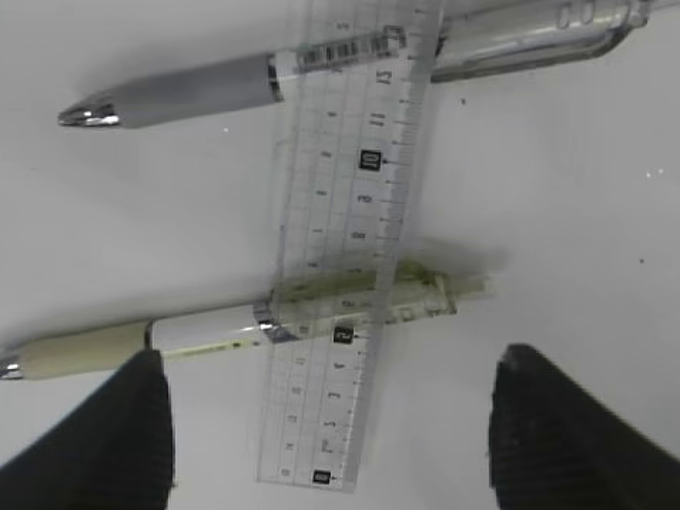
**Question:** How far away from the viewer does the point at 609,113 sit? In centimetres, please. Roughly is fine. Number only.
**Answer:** 17

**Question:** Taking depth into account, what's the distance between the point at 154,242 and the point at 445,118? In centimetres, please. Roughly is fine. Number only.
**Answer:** 9

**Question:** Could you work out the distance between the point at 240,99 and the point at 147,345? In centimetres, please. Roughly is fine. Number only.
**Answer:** 8

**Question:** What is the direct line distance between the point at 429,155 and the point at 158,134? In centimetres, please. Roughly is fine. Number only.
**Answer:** 7

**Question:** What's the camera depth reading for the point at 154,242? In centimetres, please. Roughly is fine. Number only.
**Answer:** 19

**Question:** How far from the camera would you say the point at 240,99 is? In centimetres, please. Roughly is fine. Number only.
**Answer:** 16

